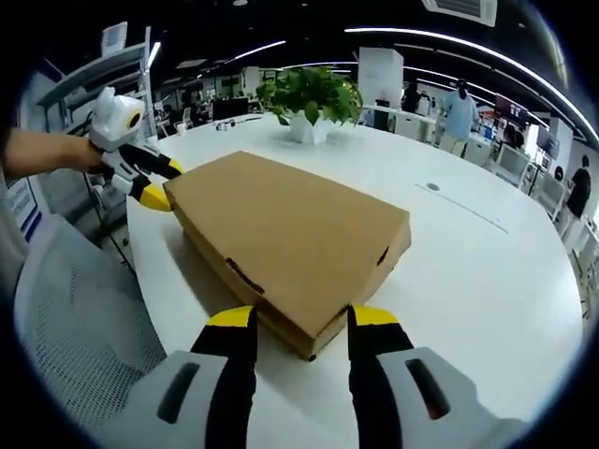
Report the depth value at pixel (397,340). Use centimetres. Somewhere near 6.4 cm.
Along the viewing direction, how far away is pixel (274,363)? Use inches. It's 5.8 in away.
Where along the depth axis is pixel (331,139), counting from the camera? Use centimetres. Looks like 72.7 cm.
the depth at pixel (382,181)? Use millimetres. It's roughly 438 mm from the lens.
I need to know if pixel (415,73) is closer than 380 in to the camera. yep
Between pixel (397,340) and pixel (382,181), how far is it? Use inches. Looks like 16.9 in.
